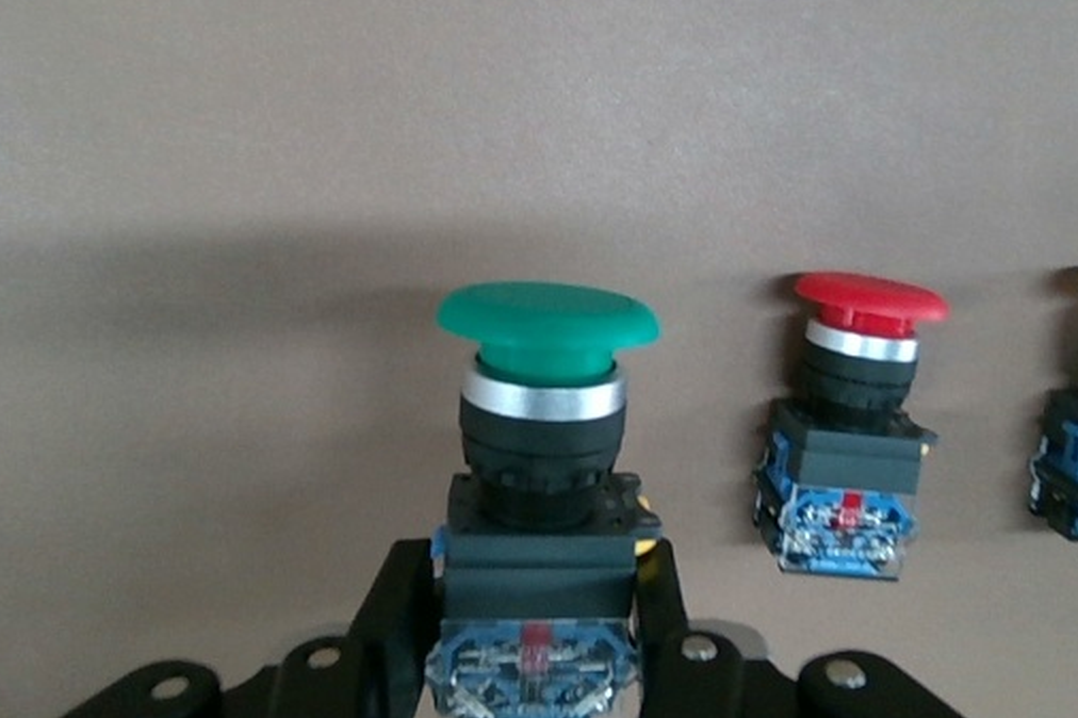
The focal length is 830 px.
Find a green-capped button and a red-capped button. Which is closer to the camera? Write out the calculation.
Green-capped button: pixel (548, 333), depth ≈ 13.1 cm
Red-capped button: pixel (866, 305), depth ≈ 20.0 cm
Depths: 13.1 < 20.0
Closer to the camera: green-capped button
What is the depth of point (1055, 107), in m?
0.229
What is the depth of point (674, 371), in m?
0.231
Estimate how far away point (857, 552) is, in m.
0.211
